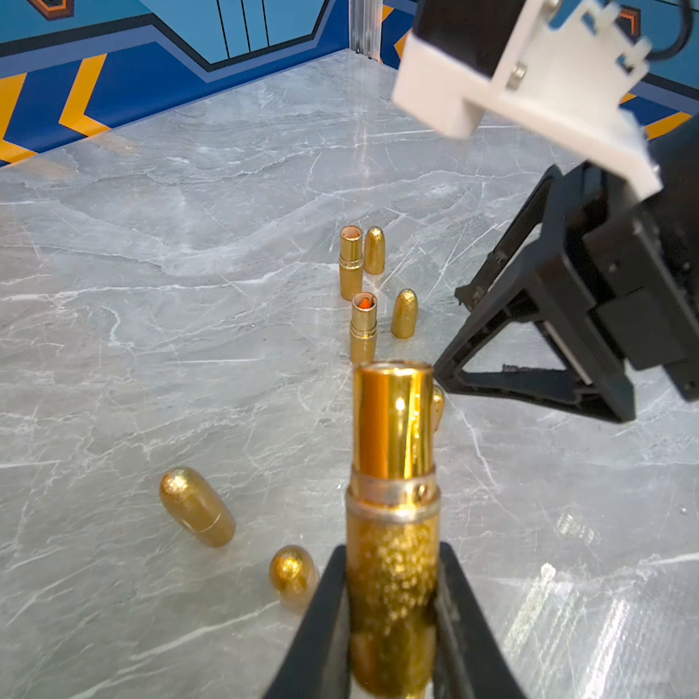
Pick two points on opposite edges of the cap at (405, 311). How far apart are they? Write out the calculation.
Actual span ≈ 3.9 cm
Opposite edges: (402, 338), (408, 288)
Span in pixels = √((408 − 402)² + (338 − 288)²) = 50 px
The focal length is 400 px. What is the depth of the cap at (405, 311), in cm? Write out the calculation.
Distance from the camera = focal length × actual span ÷ span in pixels = 400 × 3.9 ÷ 50 = 31.2 cm
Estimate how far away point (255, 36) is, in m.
0.576
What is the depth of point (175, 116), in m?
0.482
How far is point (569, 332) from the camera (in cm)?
14.3
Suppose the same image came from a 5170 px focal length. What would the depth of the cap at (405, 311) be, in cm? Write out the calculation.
Distance from the camera = focal length × actual span ÷ span in pixels = 5170 × 3.9 ÷ 50 = 403.3 cm
